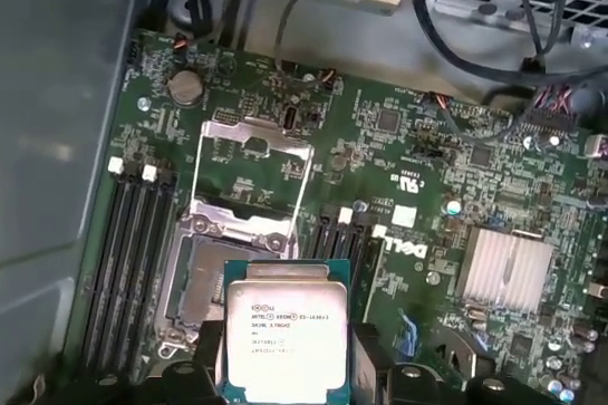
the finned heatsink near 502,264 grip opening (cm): 4.5
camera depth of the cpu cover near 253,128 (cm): 26.5
